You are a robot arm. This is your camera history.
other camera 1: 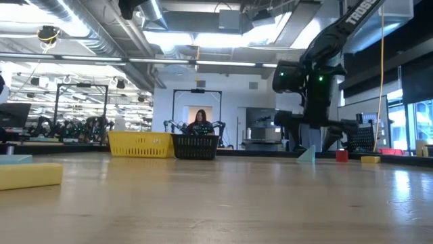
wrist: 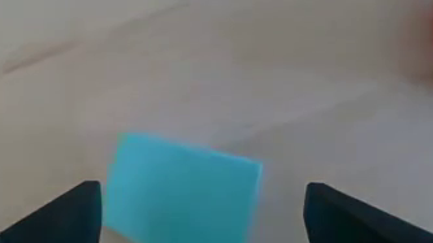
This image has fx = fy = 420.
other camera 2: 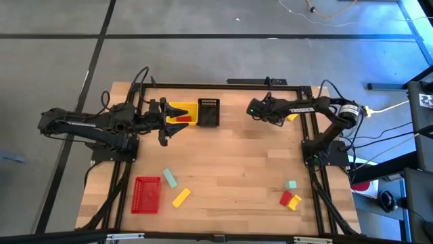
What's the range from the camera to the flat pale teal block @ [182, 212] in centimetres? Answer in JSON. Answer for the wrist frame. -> {"value_cm": 10.6}
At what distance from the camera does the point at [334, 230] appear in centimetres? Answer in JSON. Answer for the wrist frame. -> {"value_cm": 9.3}
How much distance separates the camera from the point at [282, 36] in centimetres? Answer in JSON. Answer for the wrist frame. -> {"value_cm": 10.9}
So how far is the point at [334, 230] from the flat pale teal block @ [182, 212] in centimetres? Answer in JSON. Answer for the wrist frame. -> {"value_cm": 3.6}
